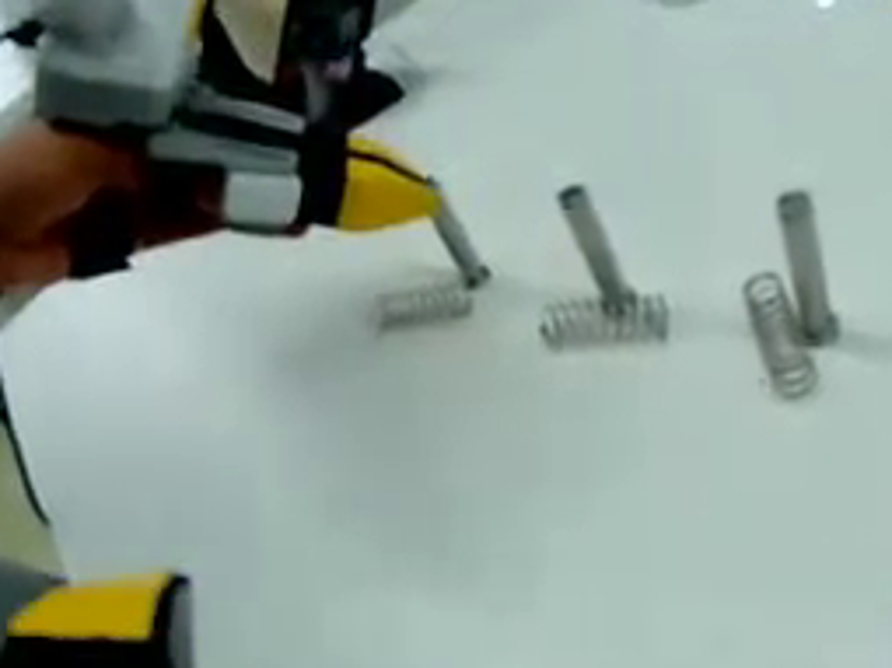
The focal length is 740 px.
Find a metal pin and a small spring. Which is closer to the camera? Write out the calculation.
Metal pin: pixel (799, 225), depth ≈ 22.2 cm
Small spring: pixel (582, 323), depth ≈ 30.0 cm
Depths: 22.2 < 30.0
Closer: metal pin
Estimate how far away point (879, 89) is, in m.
0.367
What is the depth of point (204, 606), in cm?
24.2
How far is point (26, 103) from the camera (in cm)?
353.1
